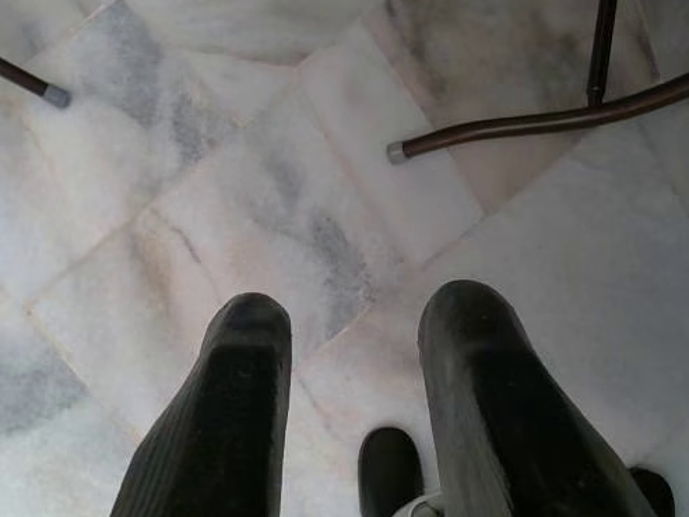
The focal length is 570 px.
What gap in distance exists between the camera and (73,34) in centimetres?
75.4

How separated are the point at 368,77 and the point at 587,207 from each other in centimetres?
31.6

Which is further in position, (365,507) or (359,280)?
(359,280)

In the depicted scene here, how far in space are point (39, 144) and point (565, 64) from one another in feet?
2.212

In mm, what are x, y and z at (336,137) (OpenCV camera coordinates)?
(-11, -149, 713)

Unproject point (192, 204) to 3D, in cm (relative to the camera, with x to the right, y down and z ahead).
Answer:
(-18.7, -6.5, 69.4)

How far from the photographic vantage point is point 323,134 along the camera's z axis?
0.714 meters

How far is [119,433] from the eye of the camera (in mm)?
640

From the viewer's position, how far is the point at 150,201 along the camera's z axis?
0.695 metres

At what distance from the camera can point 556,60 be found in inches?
28.76

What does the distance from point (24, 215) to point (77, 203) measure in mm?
70

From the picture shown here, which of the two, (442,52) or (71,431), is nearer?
(71,431)

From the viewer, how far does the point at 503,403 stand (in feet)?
0.223

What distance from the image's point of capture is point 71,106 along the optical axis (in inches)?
28.63

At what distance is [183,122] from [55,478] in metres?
0.455

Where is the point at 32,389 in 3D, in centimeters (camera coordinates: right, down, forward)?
(-36.9, 15.5, 64.9)

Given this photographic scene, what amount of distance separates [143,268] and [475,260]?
403 mm

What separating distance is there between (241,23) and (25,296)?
0.444 m

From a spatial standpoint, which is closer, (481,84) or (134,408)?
(134,408)

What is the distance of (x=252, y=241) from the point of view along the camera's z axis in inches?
27.01

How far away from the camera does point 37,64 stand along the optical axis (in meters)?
0.739
